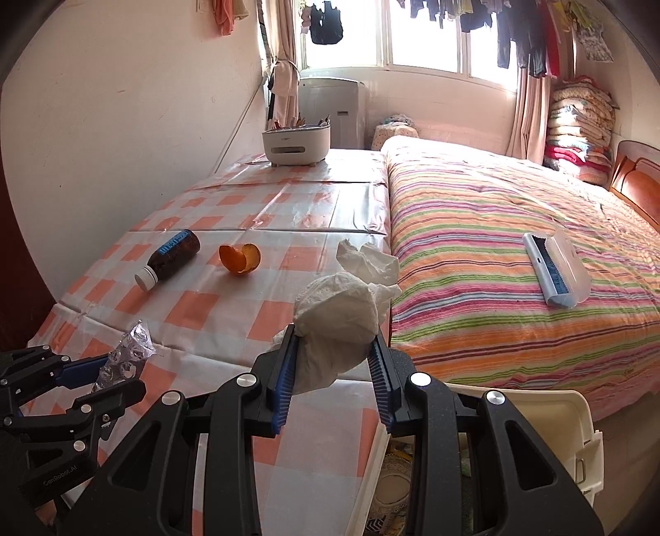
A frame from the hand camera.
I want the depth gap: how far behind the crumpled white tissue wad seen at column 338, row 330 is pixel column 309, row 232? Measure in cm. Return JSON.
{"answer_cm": 29.5}
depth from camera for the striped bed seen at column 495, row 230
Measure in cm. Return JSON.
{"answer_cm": 37.2}
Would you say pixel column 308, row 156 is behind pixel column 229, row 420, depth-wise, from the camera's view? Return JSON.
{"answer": true}
